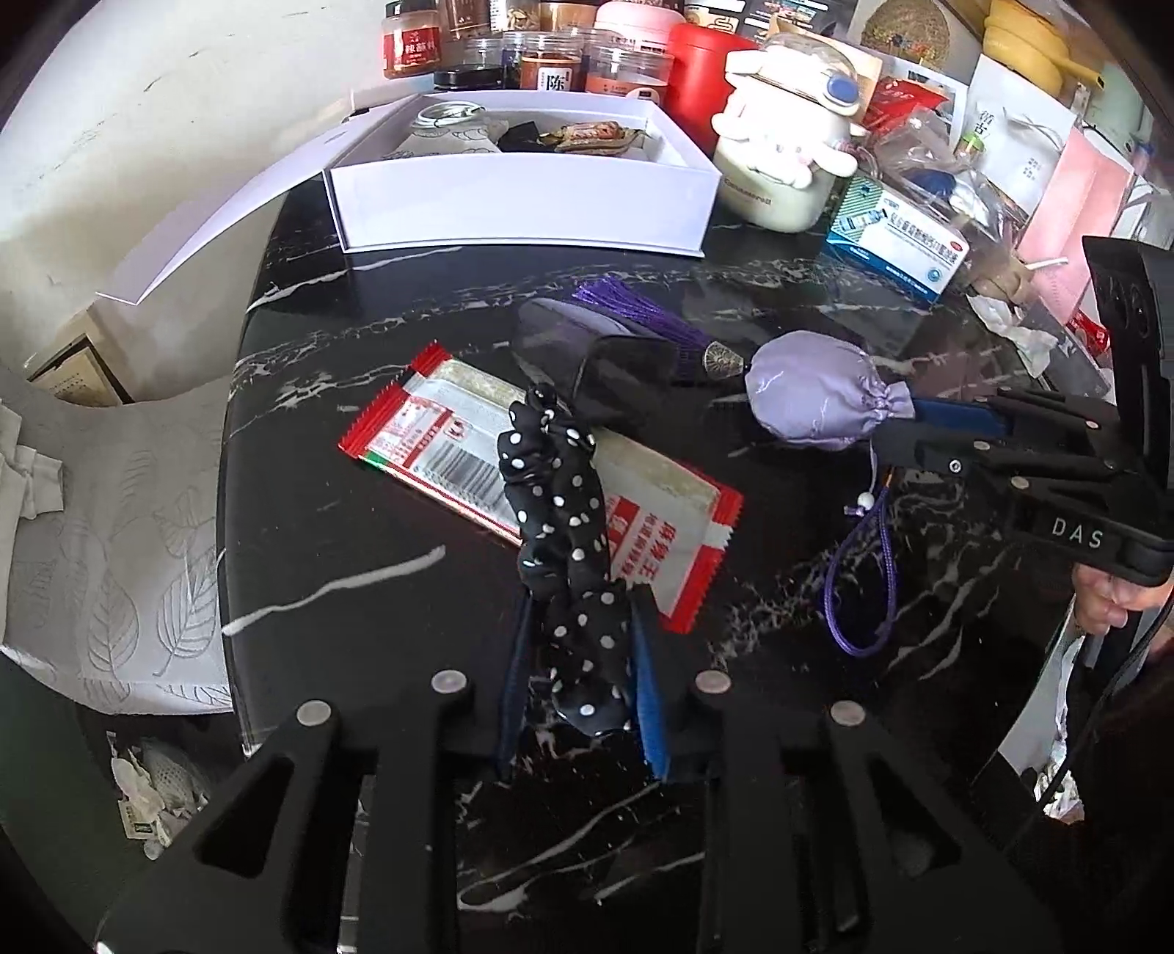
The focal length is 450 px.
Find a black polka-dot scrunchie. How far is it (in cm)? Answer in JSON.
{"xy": [565, 529], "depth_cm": 11.9}
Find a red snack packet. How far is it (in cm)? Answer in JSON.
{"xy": [456, 439], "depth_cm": 15.4}
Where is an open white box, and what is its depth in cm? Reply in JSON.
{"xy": [529, 197], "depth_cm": 21.7}
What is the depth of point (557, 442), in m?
0.130
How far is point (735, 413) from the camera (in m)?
0.188
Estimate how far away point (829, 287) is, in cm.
26.7
